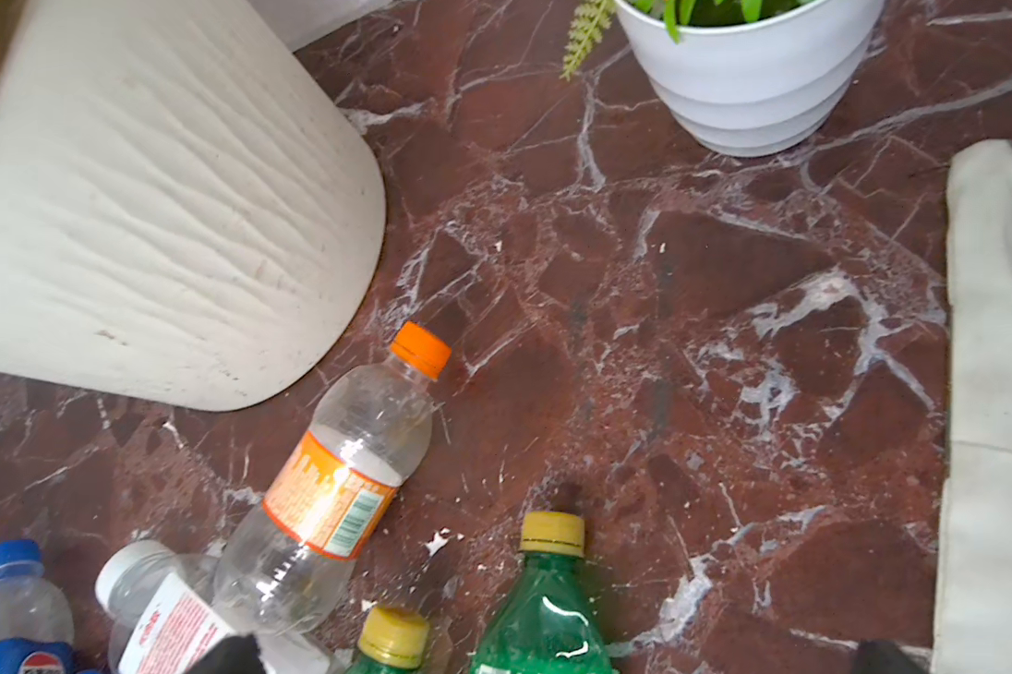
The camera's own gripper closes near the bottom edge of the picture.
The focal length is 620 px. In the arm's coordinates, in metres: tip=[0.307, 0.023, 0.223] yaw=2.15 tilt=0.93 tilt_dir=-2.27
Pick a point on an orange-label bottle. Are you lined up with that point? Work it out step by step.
Orange-label bottle: pixel (326, 503)
Spot straight below the gripper: (713, 620)
Error right in the image: about -0.174 m
Error up in the image: about 0.050 m
Image right, in the arm's axes = (cos(yaw), sin(yaw)) = (cos(2.15), sin(2.15)) = (-0.547, 0.837)
Image up, in the arm's axes = (-sin(yaw), cos(yaw)) = (-0.837, -0.547)
Move = error right * image right + error up * image up = -0.174 * (-0.547, 0.837) + 0.050 * (-0.837, -0.547) = (0.053, -0.173) m
Goal = tip + move = (0.307, 0.023) + (0.053, -0.173) = (0.360, -0.150) m
Length of the move = sqrt(0.053^2 + (-0.173)^2) = 0.181 m
Lined up (within 0.02 m)? 0.181 >= 0.02, so no
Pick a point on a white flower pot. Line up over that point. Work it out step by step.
White flower pot: pixel (751, 84)
Spot straight below the gripper: (713, 620)
Error right in the image: about 0.048 m
Error up in the image: about 0.200 m
Image right, in the arm's axes = (cos(yaw), sin(yaw)) = (cos(2.15), sin(2.15)) = (-0.547, 0.837)
Image up, in the arm's axes = (-sin(yaw), cos(yaw)) = (-0.837, -0.547)
Move = error right * image right + error up * image up = 0.048 * (-0.547, 0.837) + 0.200 * (-0.837, -0.547) = (-0.194, -0.069) m
Goal = tip + move = (0.307, 0.023) + (-0.194, -0.069) = (0.113, -0.046) m
Length of the move = sqrt((-0.194)^2 + (-0.069)^2) = 0.206 m
Already lined up (within 0.02 m)? 0.206 >= 0.02, so no
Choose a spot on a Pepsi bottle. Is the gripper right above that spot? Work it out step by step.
Pepsi bottle: pixel (6, 654)
Spot straight below the gripper: (713, 620)
Error right in the image: about -0.391 m
Error up in the image: about -0.015 m
Image right, in the arm's axes = (cos(yaw), sin(yaw)) = (cos(2.15), sin(2.15)) = (-0.547, 0.837)
Image up, in the arm's axes = (-sin(yaw), cos(yaw)) = (-0.837, -0.547)
Move = error right * image right + error up * image up = -0.391 * (-0.547, 0.837) + (-0.015) * (-0.837, -0.547) = (0.226, -0.319) m
Goal = tip + move = (0.307, 0.023) + (0.226, -0.319) = (0.533, -0.296) m
Length of the move = sqrt(0.226^2 + (-0.319)^2) = 0.391 m
Lined up (within 0.02 m)? 0.391 >= 0.02, so no
